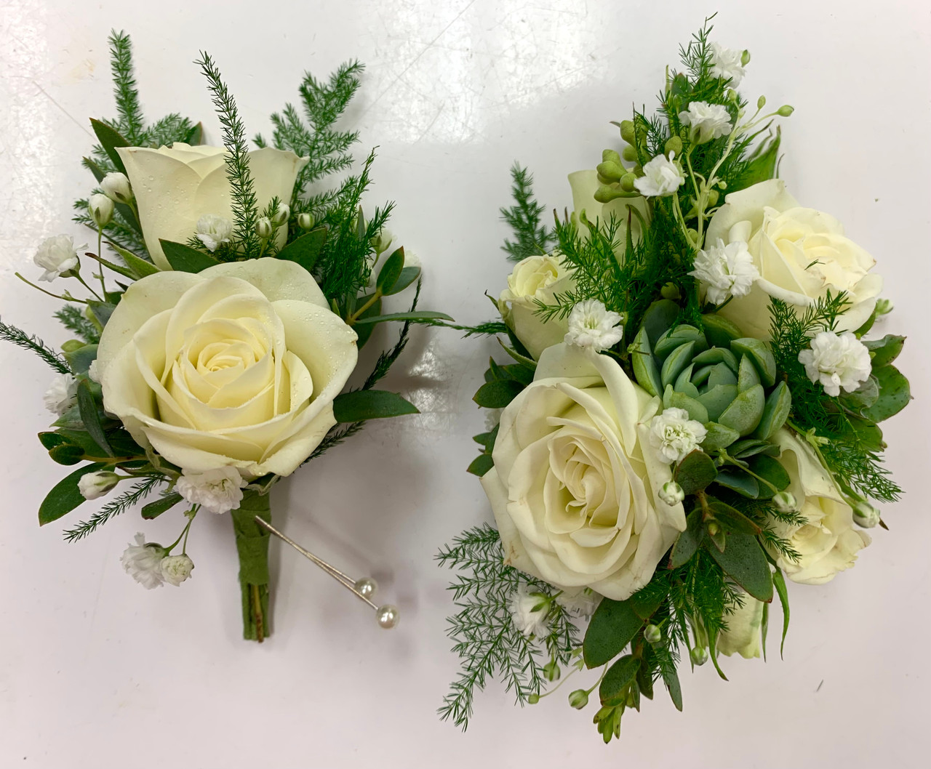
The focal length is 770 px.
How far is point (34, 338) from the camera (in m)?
0.203
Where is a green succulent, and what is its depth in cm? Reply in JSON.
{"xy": [711, 376], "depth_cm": 15.5}
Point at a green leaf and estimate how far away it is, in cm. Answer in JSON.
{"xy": [407, 317], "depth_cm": 18.4}
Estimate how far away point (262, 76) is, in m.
0.210
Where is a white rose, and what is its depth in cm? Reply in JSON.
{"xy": [582, 478], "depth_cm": 15.7}
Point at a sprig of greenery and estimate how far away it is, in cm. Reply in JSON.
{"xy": [233, 157], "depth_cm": 16.9}
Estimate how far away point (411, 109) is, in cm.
21.1
